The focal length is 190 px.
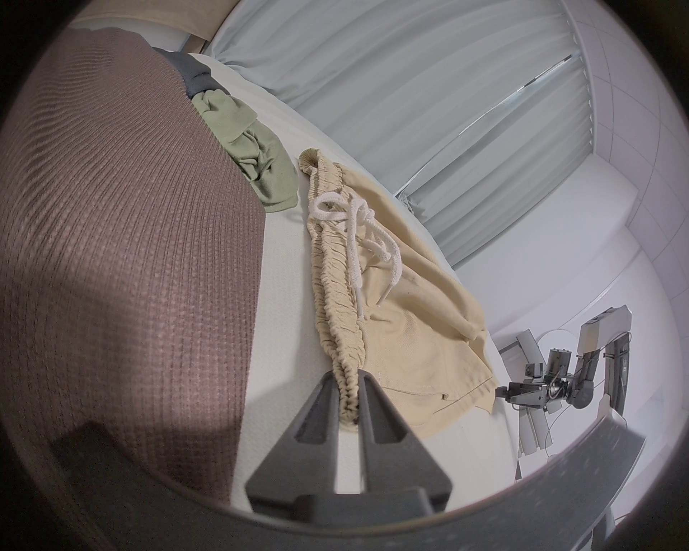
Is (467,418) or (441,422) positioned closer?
(441,422)

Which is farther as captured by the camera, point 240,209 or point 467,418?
point 467,418

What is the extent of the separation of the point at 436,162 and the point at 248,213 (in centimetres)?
141.5

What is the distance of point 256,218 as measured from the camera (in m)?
0.10

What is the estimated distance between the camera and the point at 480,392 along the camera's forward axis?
0.16 metres

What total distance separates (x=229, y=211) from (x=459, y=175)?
1561mm

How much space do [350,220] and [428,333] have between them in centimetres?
15.0

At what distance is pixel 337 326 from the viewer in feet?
0.30

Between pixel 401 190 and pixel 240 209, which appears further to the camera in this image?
pixel 401 190

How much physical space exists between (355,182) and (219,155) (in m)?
0.14

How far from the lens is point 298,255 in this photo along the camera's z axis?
0.413ft

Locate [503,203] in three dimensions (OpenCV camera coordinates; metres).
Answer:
(1.510, -0.690, 1.357)

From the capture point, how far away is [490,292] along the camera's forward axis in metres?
1.79

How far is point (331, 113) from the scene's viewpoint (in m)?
0.80

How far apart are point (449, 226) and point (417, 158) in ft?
2.55

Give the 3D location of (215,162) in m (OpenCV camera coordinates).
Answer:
(-0.070, -0.061, 0.078)

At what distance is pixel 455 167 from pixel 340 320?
1.51m

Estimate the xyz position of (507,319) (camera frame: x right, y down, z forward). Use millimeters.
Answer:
(1863, 495, 1665)

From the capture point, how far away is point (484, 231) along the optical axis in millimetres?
1627

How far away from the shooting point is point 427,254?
0.22 meters

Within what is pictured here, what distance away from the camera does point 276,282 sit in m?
0.10

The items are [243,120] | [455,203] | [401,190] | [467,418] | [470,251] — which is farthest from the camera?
[470,251]

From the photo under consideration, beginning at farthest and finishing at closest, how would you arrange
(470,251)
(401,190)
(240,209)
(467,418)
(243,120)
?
(470,251), (401,190), (467,418), (243,120), (240,209)
